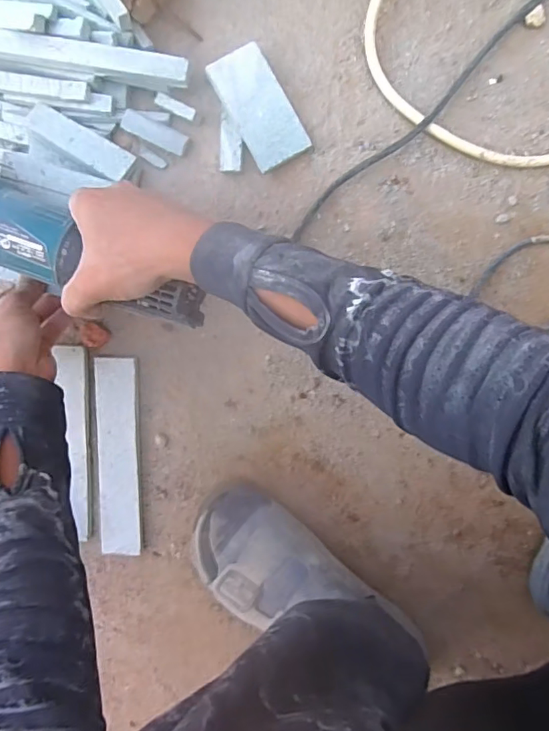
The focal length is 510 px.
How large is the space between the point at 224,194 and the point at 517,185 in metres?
0.265

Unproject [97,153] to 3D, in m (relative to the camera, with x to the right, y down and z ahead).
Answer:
(-0.156, -0.188, 0.443)

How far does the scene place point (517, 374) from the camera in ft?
0.734

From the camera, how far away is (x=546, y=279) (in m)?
0.452

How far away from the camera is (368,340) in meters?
0.258

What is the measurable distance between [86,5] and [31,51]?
61mm

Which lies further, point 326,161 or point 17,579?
point 326,161

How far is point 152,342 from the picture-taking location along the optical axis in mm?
498

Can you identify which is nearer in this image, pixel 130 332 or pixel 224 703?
pixel 224 703

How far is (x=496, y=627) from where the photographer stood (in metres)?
0.517

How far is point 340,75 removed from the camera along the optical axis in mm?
438

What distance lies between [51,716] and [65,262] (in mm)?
271

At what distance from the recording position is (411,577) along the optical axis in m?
0.520

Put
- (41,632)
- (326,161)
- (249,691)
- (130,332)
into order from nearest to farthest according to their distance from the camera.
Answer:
(249,691), (41,632), (326,161), (130,332)

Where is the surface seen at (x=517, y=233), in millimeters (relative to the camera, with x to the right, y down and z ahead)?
(217, -118, 447)

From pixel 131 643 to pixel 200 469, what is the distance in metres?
0.206

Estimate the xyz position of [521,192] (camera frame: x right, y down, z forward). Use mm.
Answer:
(219, -154, 441)

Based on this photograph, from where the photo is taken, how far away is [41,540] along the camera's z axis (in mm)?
331

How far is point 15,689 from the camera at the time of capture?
0.914 feet

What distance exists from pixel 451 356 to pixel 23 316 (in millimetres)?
325

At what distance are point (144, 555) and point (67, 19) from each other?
0.504 m

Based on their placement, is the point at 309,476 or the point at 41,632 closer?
the point at 41,632

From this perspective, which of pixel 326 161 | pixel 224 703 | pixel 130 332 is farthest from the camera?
pixel 130 332
